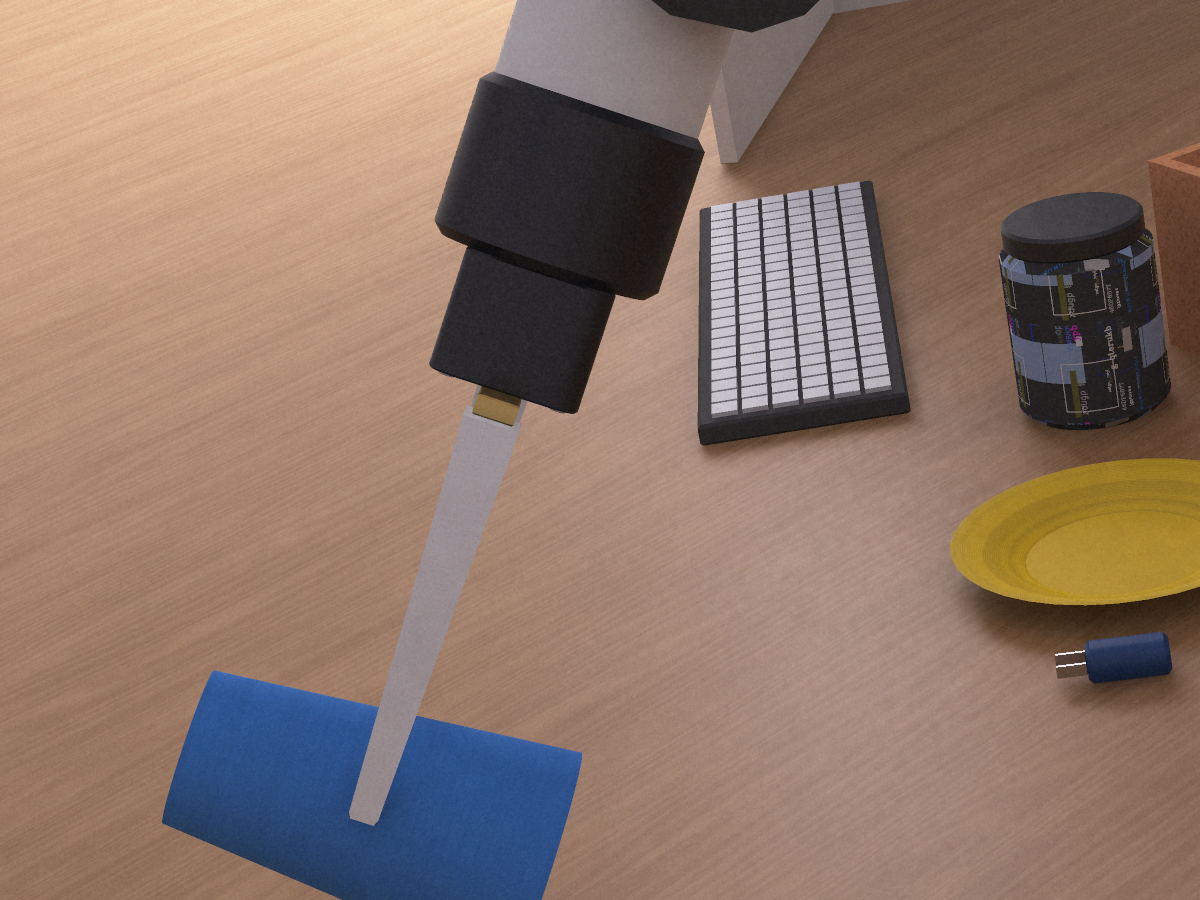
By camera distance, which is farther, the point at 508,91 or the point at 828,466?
the point at 828,466

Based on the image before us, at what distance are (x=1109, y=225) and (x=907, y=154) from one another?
0.604 metres

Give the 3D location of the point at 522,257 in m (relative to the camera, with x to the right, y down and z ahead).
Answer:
(-0.022, -0.054, 0.841)

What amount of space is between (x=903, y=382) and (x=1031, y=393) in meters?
0.103

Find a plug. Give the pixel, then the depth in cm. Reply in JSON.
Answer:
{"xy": [1118, 658], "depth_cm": 145.1}

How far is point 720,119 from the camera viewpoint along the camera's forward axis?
235.0 cm

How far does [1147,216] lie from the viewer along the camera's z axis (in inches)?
81.64

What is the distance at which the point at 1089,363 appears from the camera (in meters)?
1.728

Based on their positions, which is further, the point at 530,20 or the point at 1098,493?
the point at 1098,493

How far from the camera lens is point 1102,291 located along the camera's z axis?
1.712 meters

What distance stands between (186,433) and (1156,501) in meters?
0.710

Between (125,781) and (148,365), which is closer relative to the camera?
(125,781)

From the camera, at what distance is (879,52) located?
8.495 feet

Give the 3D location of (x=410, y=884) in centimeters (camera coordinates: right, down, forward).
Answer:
(-5.5, 12.6, 86.7)

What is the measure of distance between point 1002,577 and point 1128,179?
2.189 ft

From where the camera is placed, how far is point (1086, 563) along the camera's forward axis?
5.180 feet

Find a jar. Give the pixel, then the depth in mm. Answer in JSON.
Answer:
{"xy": [1084, 311], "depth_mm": 1716}

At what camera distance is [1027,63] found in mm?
2474

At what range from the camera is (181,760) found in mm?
867
